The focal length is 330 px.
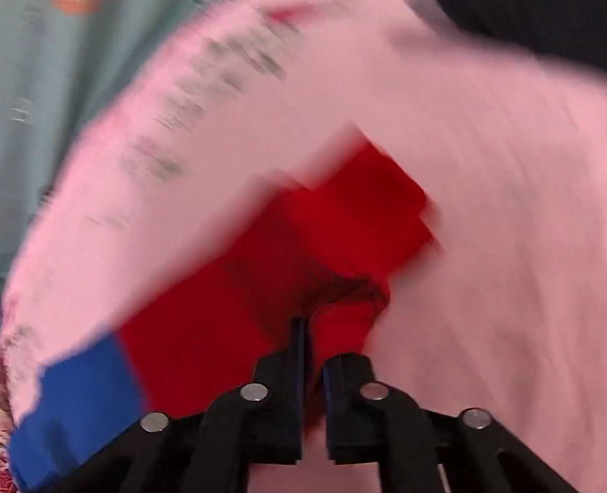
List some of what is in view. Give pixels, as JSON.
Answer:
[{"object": "red cloth", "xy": [345, 238]}]

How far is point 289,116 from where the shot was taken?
0.860ft

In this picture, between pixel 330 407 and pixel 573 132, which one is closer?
pixel 330 407

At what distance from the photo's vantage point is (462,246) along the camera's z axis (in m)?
0.148

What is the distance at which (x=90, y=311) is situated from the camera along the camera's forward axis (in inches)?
13.22

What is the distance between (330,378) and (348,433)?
0.063 ft

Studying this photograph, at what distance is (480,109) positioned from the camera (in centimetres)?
17.1

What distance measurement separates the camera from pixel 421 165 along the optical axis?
0.586 ft

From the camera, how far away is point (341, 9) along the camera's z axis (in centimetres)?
31.1

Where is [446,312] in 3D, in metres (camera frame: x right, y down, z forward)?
(0.066, 0.031, 0.139)

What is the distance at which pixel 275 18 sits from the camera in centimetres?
36.7

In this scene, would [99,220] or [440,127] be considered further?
[99,220]

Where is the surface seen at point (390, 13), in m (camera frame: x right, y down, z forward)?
(0.088, -0.243, 0.269)

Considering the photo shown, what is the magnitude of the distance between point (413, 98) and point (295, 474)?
244 millimetres

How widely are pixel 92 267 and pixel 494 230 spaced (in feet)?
1.430

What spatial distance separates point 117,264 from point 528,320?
0.375 metres

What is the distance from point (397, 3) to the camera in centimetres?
27.5

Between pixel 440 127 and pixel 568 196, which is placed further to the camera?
pixel 440 127
